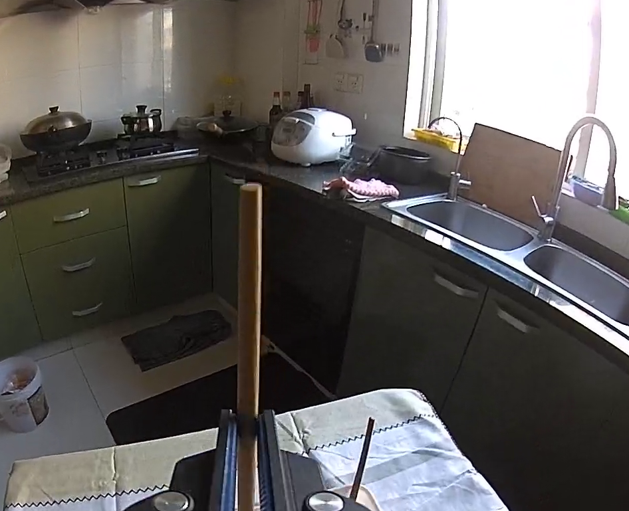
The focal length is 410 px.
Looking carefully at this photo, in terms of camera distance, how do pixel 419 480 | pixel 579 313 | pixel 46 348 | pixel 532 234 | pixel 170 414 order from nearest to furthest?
pixel 419 480
pixel 579 313
pixel 532 234
pixel 170 414
pixel 46 348

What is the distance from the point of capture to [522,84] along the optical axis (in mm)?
1291

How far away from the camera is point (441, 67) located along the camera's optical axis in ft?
4.995

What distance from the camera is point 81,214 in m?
1.423

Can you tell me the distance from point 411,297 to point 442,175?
0.658 m

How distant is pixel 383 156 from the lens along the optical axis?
1.504 metres

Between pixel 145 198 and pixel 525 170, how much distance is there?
4.759ft

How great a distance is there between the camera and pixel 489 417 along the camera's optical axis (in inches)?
36.77

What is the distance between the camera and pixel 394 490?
43.7 cm

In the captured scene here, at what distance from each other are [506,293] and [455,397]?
0.341 m

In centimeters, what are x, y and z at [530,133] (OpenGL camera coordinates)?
(80.8, 47.2, -132.1)

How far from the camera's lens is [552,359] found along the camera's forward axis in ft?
2.559

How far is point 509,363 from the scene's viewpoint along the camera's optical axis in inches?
34.35

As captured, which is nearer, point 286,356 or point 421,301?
point 421,301

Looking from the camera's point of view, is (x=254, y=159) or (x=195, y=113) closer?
(x=254, y=159)

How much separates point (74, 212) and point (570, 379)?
66.45 inches

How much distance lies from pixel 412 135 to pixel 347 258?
2.309 ft

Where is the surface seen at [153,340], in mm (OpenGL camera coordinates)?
(-725, -377, -1724)

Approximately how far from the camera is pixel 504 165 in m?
1.298

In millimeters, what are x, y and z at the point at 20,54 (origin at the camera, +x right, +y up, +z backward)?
(-1299, 1042, -1402)

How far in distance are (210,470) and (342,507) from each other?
0.035 meters

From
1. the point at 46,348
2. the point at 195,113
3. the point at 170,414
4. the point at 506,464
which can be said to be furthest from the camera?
the point at 195,113
